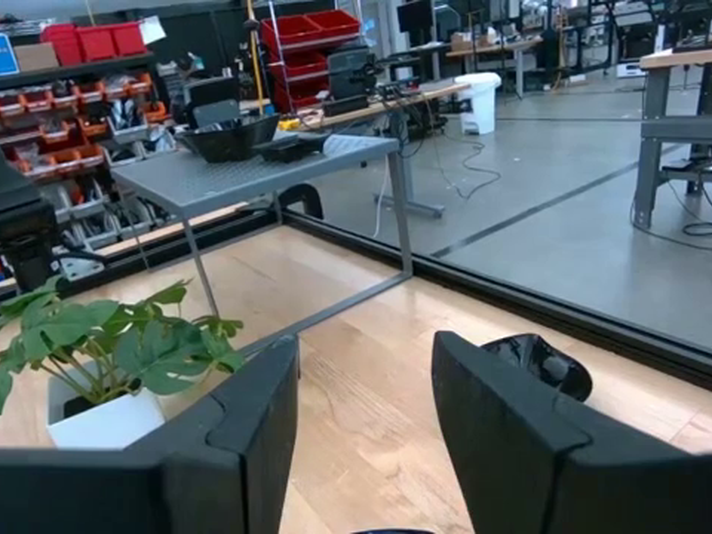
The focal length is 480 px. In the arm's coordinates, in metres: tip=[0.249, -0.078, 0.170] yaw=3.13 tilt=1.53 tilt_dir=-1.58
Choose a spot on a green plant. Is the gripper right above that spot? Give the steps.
Green plant: pixel (153, 349)
Spot straight below the gripper: below the image
Error right in the image: about -0.130 m
Error up in the image: about 0.164 m
Image right, in the arm's axes = (cos(yaw), sin(yaw)) = (cos(3.13), sin(3.13)) = (-1.000, 0.012)
Image up, in the arm's axes = (-sin(yaw), cos(yaw)) = (-0.012, -1.000)
Move = error right * image right + error up * image up = -0.130 * (-1.000, 0.012) + 0.164 * (-0.012, -1.000) = (0.128, -0.166) m
Target = tip + move = (0.249, -0.078) + (0.128, -0.166) = (0.377, -0.244) m
Length of the move = sqrt(0.128^2 + (-0.166)^2) = 0.210 m
Lined up (within 0.02 m)? 0.210 >= 0.02, so no
